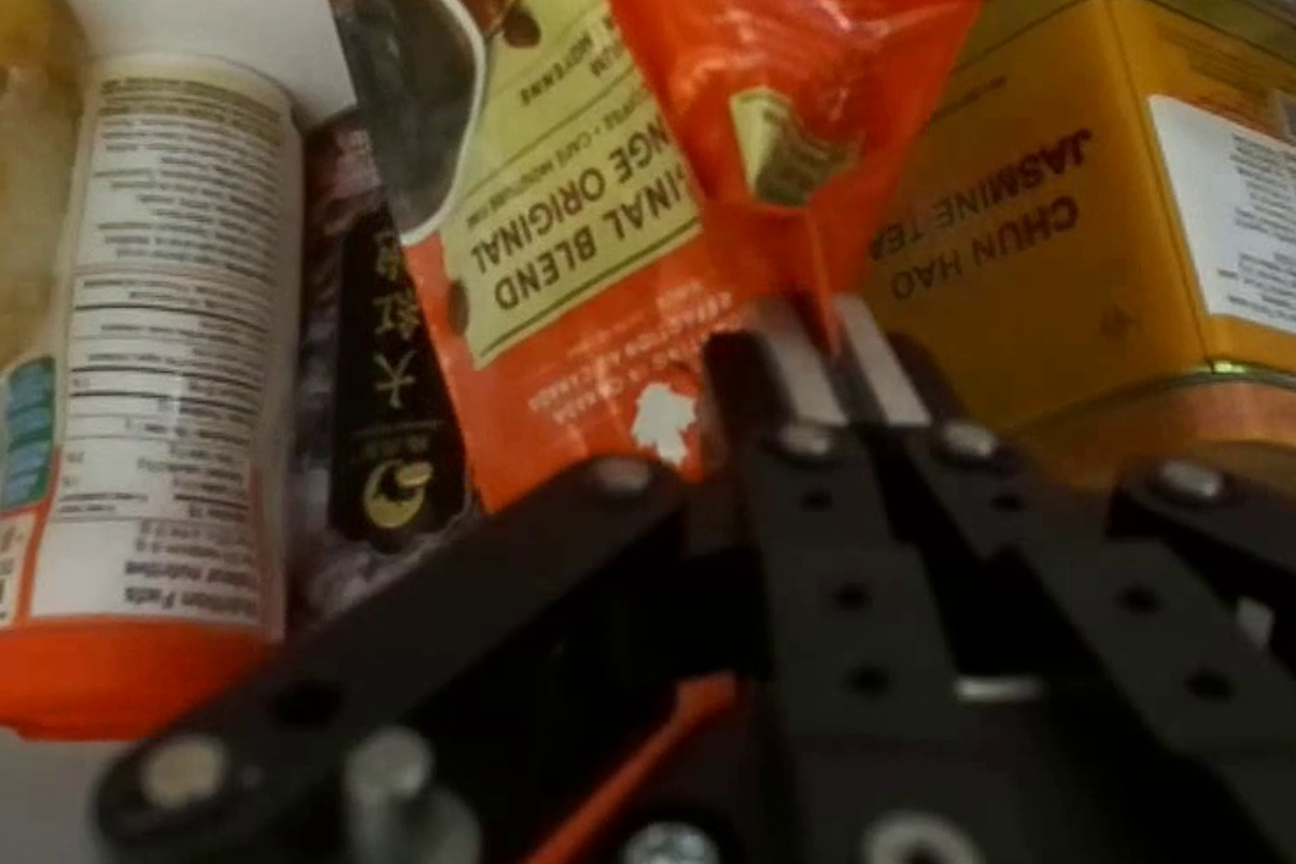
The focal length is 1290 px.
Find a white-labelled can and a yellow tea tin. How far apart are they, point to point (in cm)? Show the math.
White-labelled can: at (139, 352), depth ≈ 25.6 cm
Yellow tea tin: at (1108, 208), depth ≈ 24.5 cm
Offset across the image ≈ 18.9 cm
Depth offset = 25.6 − 24.5 = 1.1 cm
Straight-line distance = √(offset across the image² + depth offset²) = √(18.9² + 1.1²) = 18.9 cm
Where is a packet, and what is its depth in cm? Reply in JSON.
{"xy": [564, 263], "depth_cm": 18.3}
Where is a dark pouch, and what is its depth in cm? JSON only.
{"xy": [381, 368], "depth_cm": 28.0}
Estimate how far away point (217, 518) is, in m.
0.25
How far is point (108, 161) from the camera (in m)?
0.27
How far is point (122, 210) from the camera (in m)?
0.27
